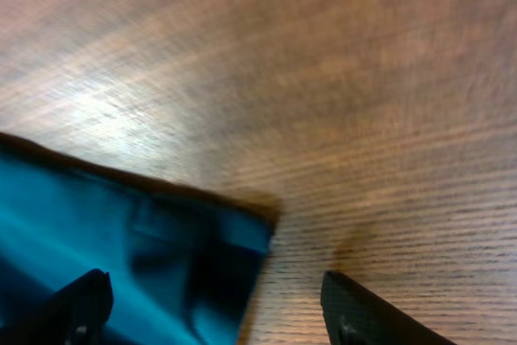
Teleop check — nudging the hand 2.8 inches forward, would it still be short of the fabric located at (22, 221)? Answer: no
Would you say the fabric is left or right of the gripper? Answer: left
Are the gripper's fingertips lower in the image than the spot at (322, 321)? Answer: no
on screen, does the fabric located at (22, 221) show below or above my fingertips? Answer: above
